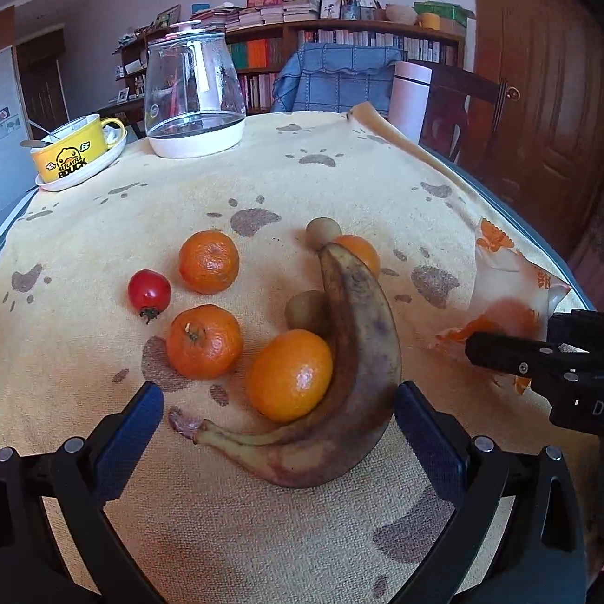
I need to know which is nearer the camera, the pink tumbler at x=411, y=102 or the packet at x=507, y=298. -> the packet
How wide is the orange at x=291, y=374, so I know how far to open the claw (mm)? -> 44 mm
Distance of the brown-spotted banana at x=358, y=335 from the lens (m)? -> 0.120 m
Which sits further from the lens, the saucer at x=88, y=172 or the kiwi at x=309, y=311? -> the saucer
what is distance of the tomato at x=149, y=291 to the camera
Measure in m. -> 0.162 m
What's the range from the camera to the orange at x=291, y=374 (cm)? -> 11.7 cm
